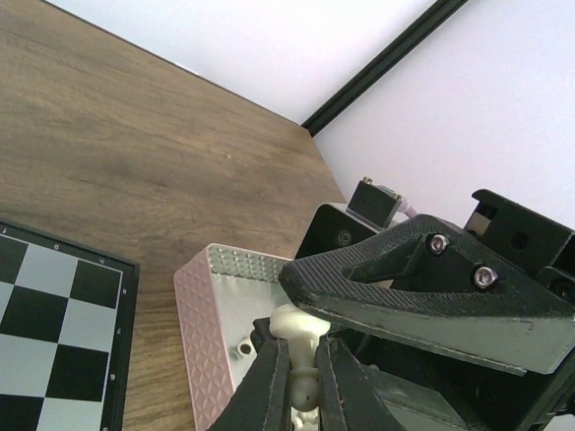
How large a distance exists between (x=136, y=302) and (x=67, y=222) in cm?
8.3

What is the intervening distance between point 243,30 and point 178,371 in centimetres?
53.2

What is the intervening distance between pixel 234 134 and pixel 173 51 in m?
0.164

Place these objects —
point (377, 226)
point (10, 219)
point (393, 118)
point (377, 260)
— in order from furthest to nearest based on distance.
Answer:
point (393, 118) > point (10, 219) > point (377, 226) > point (377, 260)

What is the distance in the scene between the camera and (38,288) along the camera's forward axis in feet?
0.812

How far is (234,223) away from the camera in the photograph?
46.5cm

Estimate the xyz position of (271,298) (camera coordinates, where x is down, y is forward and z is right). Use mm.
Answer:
(92, 425, -18)

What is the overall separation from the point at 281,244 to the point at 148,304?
22.3 centimetres

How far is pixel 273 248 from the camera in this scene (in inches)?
19.31

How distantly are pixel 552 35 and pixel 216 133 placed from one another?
0.579m

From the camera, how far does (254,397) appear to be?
2.51 inches

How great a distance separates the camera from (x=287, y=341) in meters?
0.090

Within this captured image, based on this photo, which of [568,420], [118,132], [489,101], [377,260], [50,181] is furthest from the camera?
[489,101]

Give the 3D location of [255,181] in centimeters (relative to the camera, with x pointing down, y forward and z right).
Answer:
(-4.8, 55.8, -4.5)

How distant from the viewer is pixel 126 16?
21.11 inches

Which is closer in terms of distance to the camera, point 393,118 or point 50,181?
point 50,181

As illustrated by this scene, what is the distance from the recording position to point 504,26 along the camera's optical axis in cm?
67.4

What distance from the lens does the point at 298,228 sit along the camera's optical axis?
0.566 meters

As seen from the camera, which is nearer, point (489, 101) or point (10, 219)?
point (10, 219)

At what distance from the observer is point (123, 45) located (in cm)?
51.8

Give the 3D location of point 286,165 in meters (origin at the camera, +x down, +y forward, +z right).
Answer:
(-0.084, 0.662, -0.002)

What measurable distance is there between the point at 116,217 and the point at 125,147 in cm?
9.7

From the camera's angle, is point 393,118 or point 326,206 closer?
point 326,206
